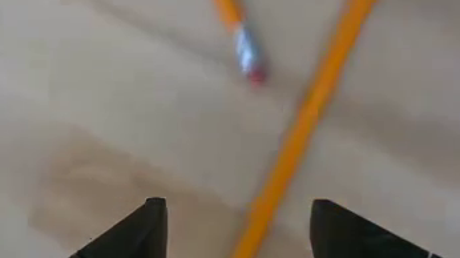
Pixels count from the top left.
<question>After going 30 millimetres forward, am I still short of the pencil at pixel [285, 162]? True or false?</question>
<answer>true</answer>
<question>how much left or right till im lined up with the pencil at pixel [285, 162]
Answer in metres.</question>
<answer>0.021 metres right</answer>
